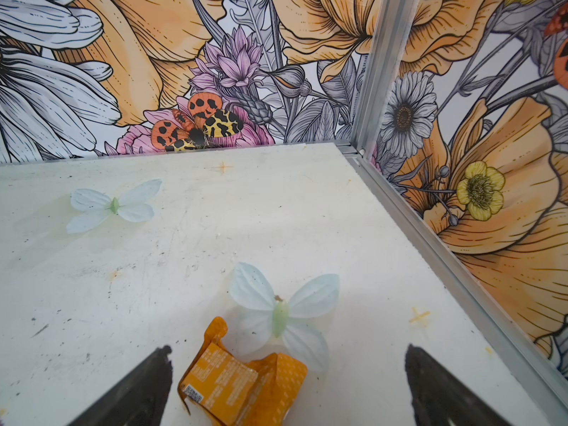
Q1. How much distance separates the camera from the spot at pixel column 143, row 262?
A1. 23.7 cm

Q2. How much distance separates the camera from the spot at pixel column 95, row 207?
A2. 29.3 cm

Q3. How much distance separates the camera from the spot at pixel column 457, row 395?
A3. 6.3 cm

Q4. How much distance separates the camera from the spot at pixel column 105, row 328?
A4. 18.9 cm

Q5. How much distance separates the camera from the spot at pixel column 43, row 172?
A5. 33.9 cm

